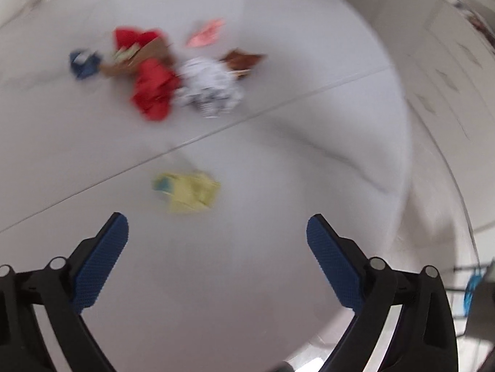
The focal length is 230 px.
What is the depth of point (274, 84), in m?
0.271
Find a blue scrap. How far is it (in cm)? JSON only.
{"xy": [85, 63], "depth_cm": 24.2}
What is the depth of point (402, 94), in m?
0.292
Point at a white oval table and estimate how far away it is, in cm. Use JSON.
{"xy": [275, 175], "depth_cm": 22.2}
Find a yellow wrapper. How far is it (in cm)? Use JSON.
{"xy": [188, 192], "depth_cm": 18.2}
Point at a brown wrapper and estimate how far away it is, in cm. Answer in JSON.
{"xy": [242, 60], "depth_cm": 27.0}
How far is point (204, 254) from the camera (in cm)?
18.8
